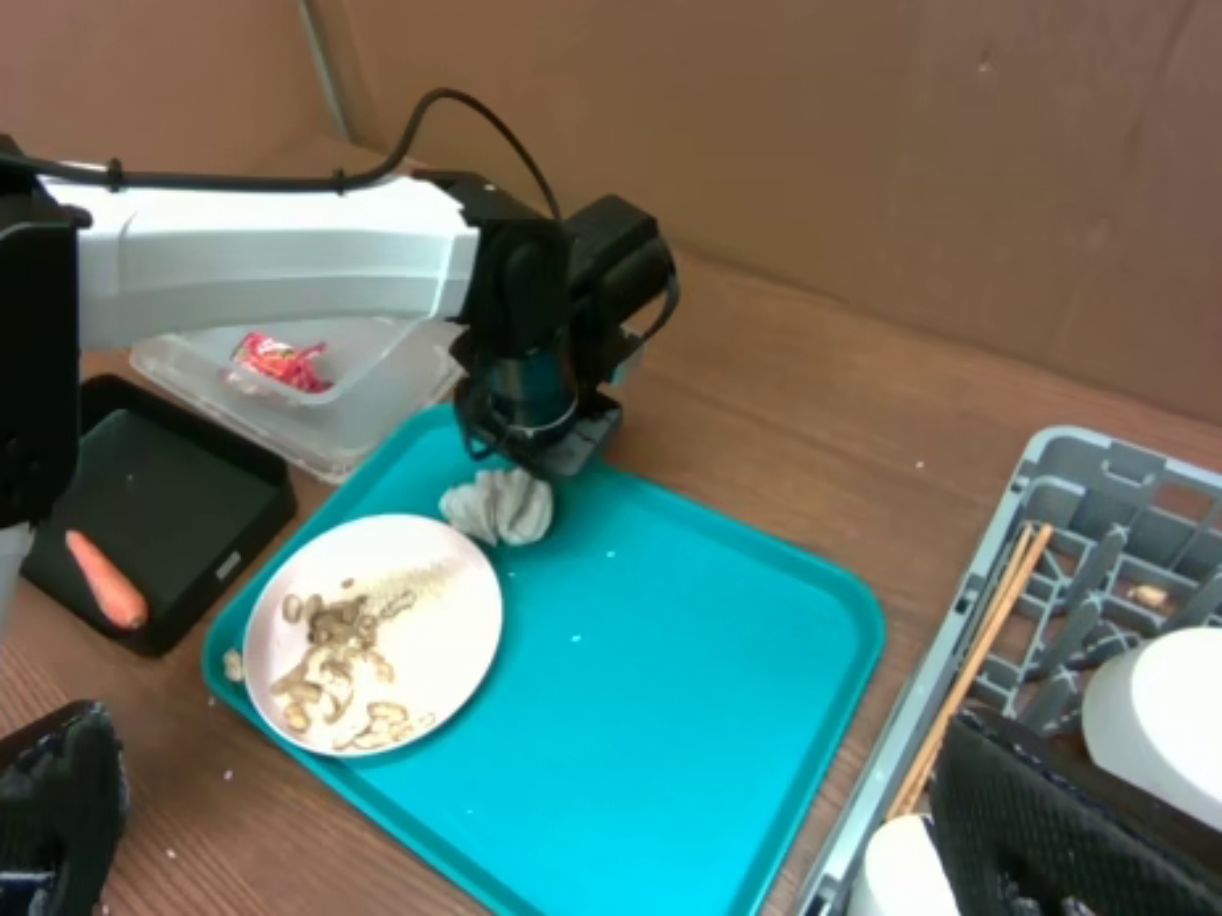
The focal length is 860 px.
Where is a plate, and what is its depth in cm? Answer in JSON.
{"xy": [389, 571], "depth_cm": 64.5}
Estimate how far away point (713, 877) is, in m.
0.487
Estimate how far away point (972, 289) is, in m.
0.693
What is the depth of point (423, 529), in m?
0.652
